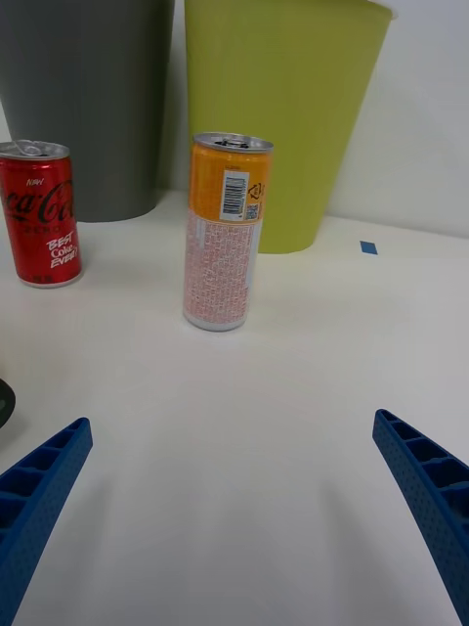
Prompt: Would sliding the orange can at (229, 186) rightward in the image start closing the horizontal gap to the red can at (36, 190)?
Response: no

Prompt: To place a cup beside the red can at (36, 190) on the side away from the orange can at (229, 186), should it go left or right of the red can at (36, 190) in the image?
Response: left

Prompt: Which half of the photo, left or right, would you crop off to keep the part of the gray bin at (102, 83)?
Response: right

